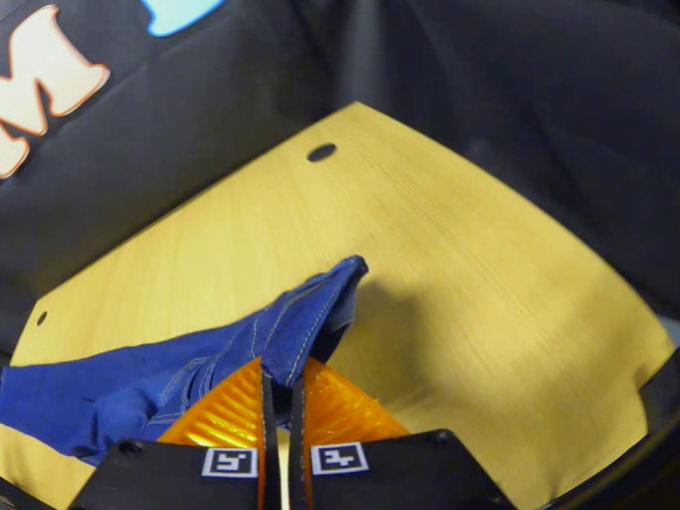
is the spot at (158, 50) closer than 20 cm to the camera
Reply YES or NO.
NO
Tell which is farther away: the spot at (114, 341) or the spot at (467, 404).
the spot at (114, 341)
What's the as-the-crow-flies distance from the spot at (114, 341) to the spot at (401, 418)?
40.0 cm
